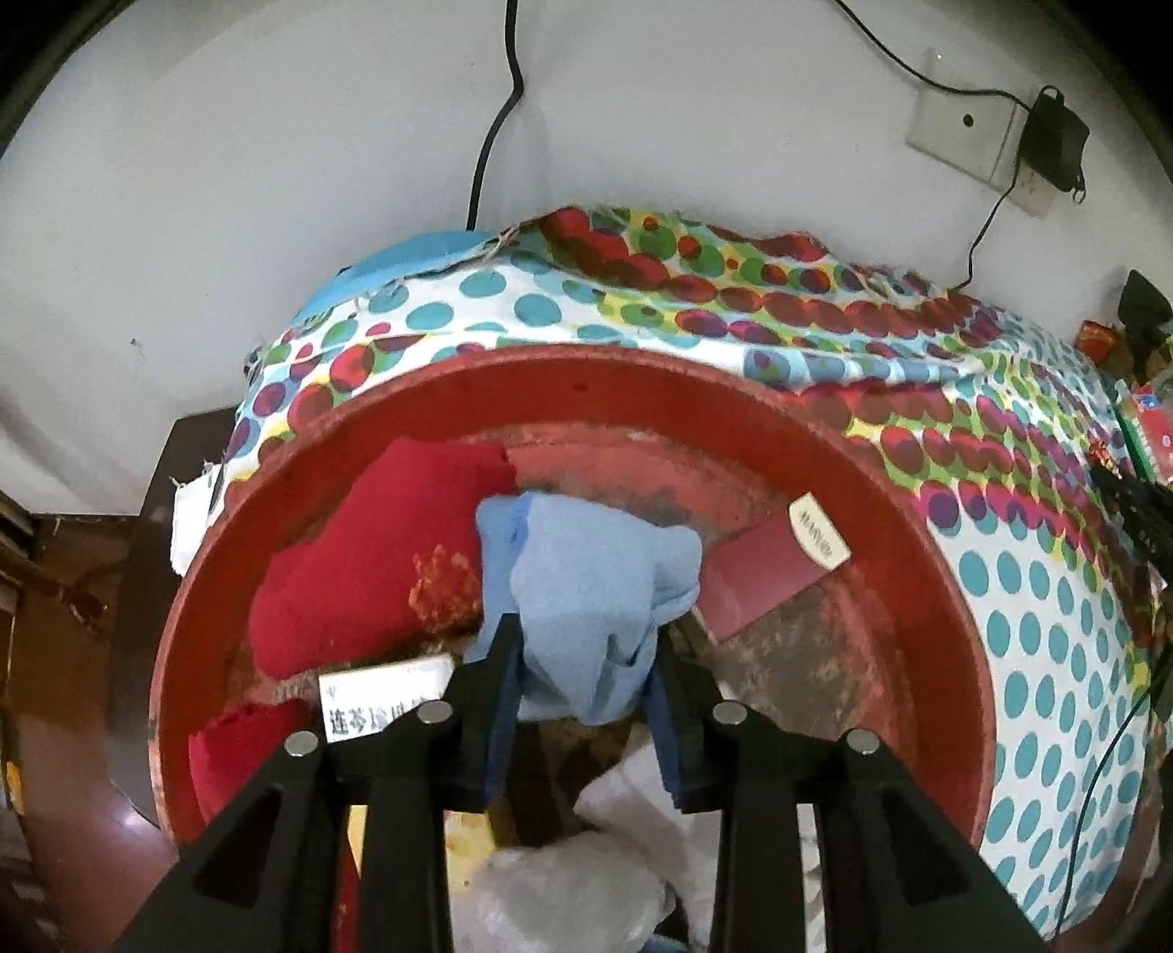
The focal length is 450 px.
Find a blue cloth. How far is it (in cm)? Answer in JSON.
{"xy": [592, 577], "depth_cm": 10.4}
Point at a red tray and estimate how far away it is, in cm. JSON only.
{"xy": [661, 438], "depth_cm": 19.2}
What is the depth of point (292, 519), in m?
0.166
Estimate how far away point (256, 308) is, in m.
0.302
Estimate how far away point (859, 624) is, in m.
0.153
